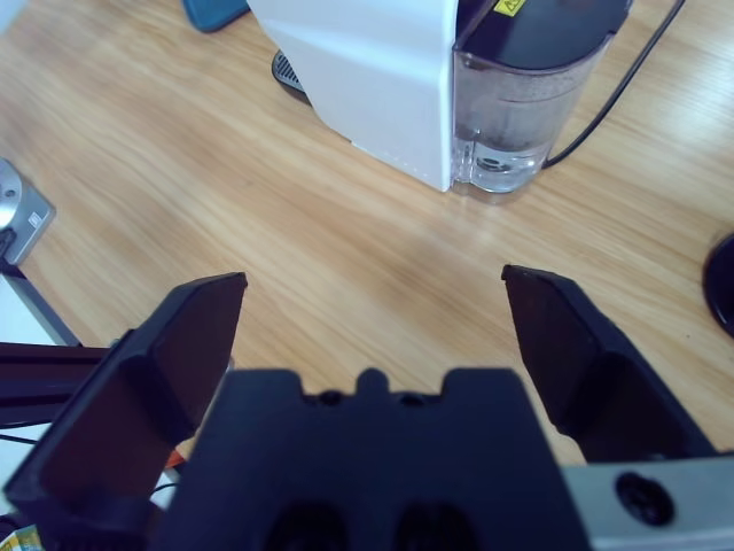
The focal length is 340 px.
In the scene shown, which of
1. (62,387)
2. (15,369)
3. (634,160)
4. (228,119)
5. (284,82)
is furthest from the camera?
(228,119)

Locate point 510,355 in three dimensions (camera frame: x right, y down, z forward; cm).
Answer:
(12.2, 5.8, 30.6)

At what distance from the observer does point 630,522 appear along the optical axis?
0.041m

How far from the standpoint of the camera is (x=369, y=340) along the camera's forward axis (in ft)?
1.101

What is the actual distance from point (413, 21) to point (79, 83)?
1.979ft

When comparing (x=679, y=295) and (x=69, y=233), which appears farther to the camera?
(x=69, y=233)

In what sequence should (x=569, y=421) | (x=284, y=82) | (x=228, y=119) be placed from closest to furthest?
1. (x=569, y=421)
2. (x=284, y=82)
3. (x=228, y=119)

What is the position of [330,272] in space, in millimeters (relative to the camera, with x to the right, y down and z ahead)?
(-47, -19, 359)

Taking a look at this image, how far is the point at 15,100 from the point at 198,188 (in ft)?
1.514

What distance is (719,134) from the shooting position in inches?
11.96

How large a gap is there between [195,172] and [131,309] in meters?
0.183

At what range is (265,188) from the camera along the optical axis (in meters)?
0.397

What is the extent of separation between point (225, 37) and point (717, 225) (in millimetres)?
606

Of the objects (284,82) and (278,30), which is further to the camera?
(284,82)

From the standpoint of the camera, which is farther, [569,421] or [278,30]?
[278,30]

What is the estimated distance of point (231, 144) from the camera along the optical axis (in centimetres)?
42.1

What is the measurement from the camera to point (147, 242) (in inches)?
16.45

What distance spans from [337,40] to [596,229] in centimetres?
27.0

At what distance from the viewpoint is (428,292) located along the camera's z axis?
333 millimetres

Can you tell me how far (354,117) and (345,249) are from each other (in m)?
0.127

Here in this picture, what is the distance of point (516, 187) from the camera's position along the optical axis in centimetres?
31.4

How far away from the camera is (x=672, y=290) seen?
28.9 cm

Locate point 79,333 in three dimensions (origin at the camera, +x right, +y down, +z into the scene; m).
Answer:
(-0.363, 0.052, 0.413)
